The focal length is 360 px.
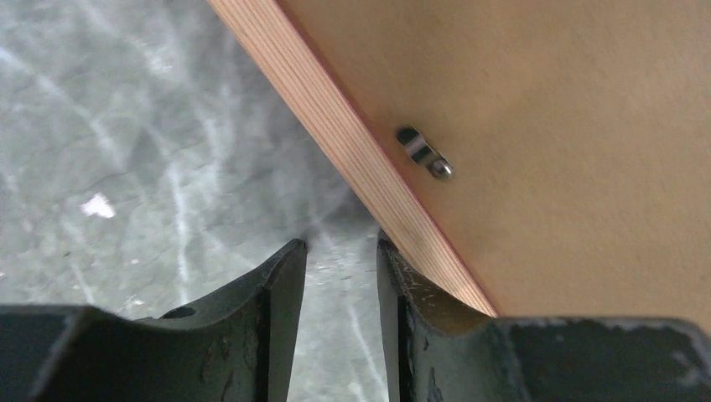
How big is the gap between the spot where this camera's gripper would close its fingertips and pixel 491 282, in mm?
68

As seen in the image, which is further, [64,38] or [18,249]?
[18,249]

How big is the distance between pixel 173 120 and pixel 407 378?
11.8 cm

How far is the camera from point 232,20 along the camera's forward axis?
10.8 cm

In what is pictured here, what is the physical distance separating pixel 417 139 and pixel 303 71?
0.151 ft

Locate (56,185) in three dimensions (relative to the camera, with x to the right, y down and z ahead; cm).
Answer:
(-11.8, -0.7, 14.2)

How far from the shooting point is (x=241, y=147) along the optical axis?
0.443ft

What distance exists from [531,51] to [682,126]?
6.3 centimetres

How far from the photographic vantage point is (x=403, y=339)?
0.070 meters

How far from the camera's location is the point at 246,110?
0.129 metres

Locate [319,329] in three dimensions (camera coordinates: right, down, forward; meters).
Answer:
(-0.017, 0.060, 0.170)

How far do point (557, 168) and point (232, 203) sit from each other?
0.126 m

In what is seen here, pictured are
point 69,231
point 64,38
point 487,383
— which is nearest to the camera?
point 487,383

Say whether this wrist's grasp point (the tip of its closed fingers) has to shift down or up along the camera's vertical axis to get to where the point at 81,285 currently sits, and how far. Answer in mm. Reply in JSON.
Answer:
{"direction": "down", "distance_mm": 20}

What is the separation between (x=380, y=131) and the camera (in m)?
0.132

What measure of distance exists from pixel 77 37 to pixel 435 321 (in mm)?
143

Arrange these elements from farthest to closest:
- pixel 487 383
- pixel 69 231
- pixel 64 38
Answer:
1. pixel 69 231
2. pixel 64 38
3. pixel 487 383

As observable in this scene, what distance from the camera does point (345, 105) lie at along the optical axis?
0.121 metres

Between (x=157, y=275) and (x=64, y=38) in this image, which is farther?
(x=157, y=275)

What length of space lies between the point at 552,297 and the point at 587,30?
0.107m

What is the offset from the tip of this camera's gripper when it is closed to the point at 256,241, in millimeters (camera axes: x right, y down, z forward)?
(-35, -1, 2)

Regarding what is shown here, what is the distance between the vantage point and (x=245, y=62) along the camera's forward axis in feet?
0.403

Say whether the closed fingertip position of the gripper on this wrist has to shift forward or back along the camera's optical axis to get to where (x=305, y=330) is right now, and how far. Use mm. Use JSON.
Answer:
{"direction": "forward", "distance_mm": 22}

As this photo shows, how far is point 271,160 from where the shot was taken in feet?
0.449

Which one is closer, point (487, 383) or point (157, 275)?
point (487, 383)

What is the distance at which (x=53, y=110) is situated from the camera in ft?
0.427

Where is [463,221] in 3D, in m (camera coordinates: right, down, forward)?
(0.043, 0.007, 0.145)
